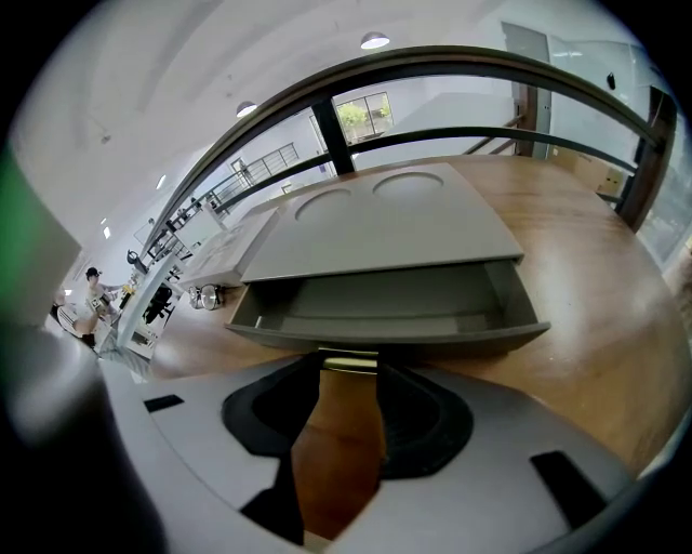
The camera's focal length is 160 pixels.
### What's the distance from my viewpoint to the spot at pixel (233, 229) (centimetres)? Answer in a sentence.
The spot at pixel (233, 229) appears at a camera distance of 33.7 centimetres.

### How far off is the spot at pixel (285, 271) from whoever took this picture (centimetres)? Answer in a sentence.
In camera coordinates, the spot at pixel (285, 271) has a depth of 14.2 centimetres.

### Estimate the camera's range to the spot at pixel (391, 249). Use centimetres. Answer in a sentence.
The distance from the camera to the spot at pixel (391, 249) is 11.5 centimetres.

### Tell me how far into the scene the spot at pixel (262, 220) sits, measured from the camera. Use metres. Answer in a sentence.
The distance from the camera to the spot at pixel (262, 220) is 0.292 metres.

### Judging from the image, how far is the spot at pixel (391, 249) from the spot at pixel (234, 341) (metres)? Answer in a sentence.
In the real scene, the spot at pixel (391, 249) and the spot at pixel (234, 341) are separated by 0.219 metres, point to point.

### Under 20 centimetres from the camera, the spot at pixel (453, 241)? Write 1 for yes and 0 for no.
1

